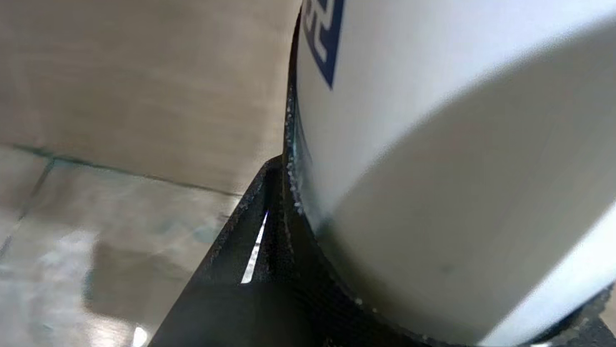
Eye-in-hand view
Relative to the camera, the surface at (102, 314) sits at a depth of 340 mm.
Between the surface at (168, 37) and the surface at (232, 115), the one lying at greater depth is the surface at (232, 115).
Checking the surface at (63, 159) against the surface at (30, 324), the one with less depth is the surface at (30, 324).
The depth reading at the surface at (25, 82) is 336 mm.
